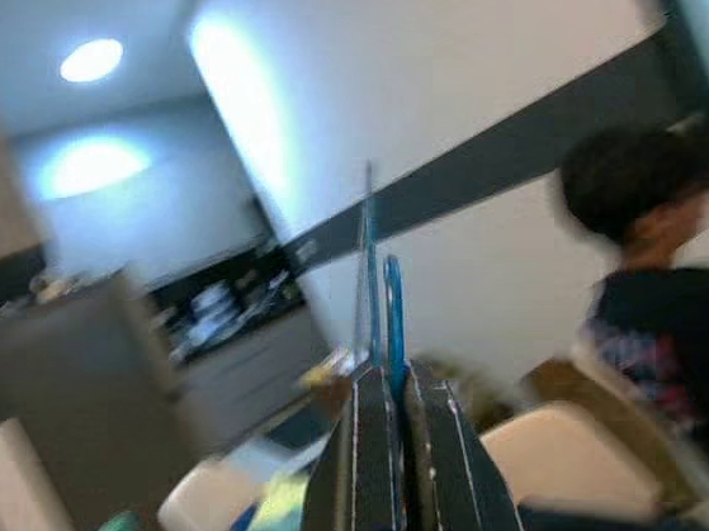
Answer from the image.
The point at <552, 445> appears at a camera distance of 859 millimeters.
The point at <384, 494> appears at a camera distance of 70 millimeters.
The point at <655, 204> appears at a camera distance of 847 millimeters.
The point at <584, 199> appears at a camera distance of 908 millimeters.
The point at <637, 394> appears at a camera distance of 877 millimeters.
The point at <688, 160> appears at a camera distance of 837 millimeters.
